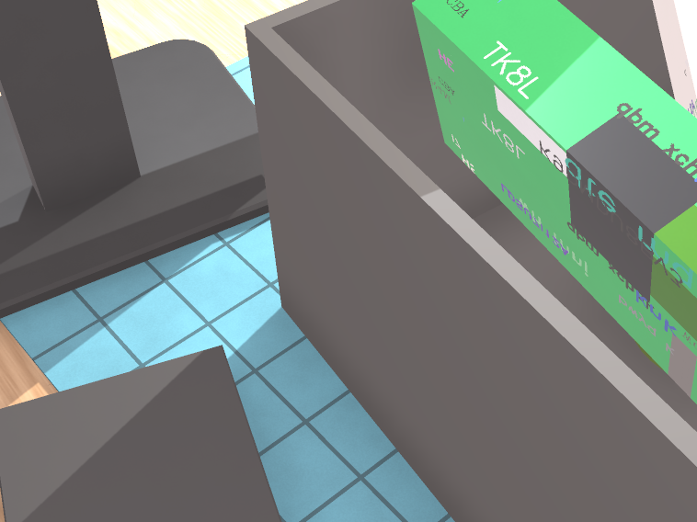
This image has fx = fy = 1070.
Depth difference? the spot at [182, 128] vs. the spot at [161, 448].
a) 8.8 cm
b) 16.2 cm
b
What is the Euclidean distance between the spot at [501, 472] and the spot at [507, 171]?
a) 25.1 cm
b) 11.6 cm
b
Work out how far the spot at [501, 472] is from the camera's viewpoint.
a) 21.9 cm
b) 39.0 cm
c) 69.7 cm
b
